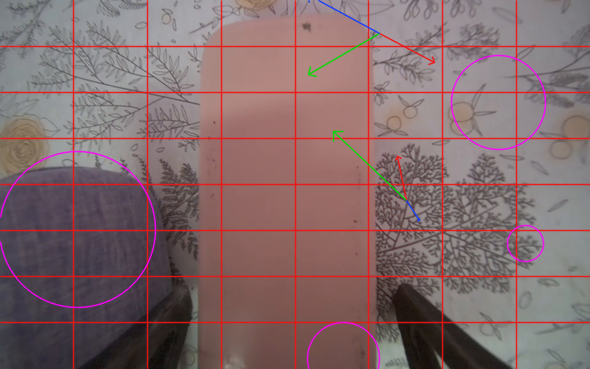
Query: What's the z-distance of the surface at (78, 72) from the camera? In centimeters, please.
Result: Approximately 12.1 centimetres.
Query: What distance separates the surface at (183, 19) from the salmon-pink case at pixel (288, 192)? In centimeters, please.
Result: Approximately 11.7 centimetres.
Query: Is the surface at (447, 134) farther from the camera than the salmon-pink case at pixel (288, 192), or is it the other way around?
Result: The surface at (447, 134).
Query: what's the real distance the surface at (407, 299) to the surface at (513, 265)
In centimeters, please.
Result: Approximately 6.9 centimetres.
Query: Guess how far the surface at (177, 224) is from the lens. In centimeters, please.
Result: Approximately 11.5 centimetres.
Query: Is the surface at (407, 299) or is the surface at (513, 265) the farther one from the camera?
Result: The surface at (513, 265).
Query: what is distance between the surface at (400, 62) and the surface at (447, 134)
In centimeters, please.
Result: Approximately 4.4 centimetres.
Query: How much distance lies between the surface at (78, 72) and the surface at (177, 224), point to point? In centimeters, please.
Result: Approximately 10.4 centimetres.
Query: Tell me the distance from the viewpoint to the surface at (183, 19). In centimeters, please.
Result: Approximately 11.9 centimetres.
